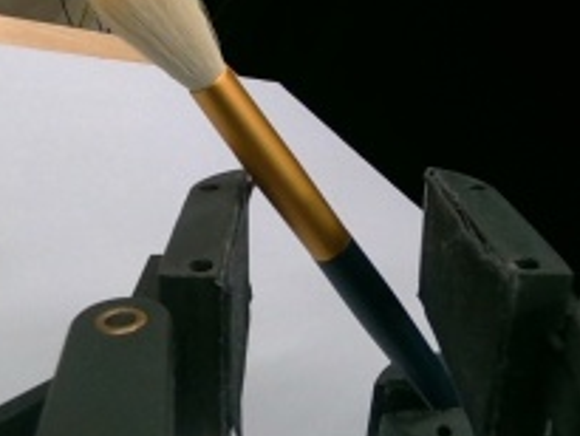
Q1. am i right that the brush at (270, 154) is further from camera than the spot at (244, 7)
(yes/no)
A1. no

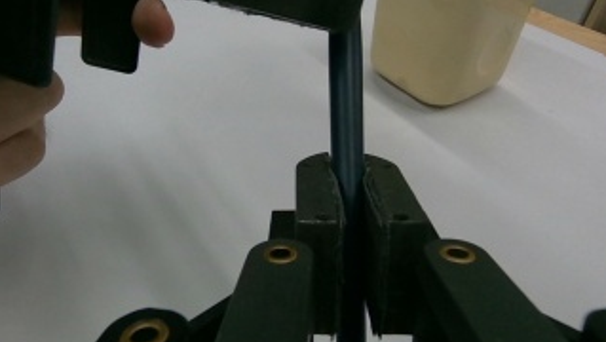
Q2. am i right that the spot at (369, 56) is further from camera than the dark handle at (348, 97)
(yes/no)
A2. yes

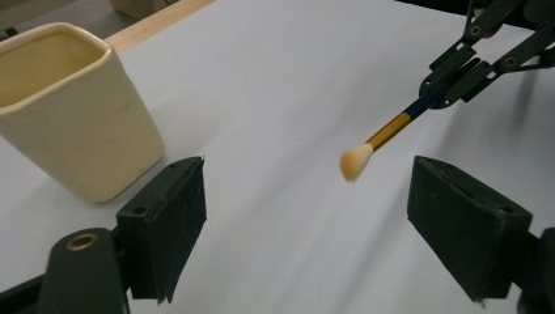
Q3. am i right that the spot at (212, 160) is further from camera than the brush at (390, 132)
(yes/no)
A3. yes

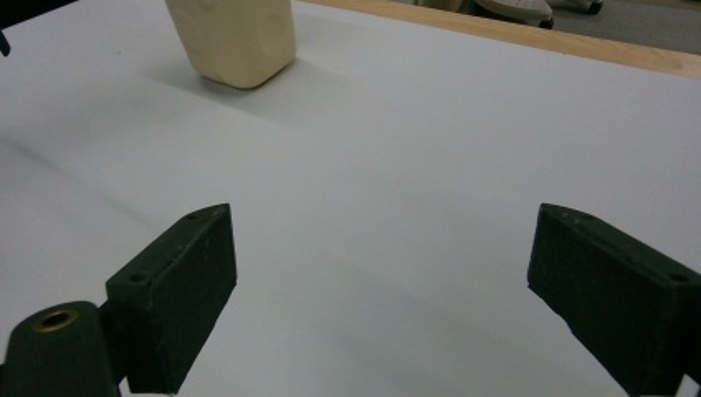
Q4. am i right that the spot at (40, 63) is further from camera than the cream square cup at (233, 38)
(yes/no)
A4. yes

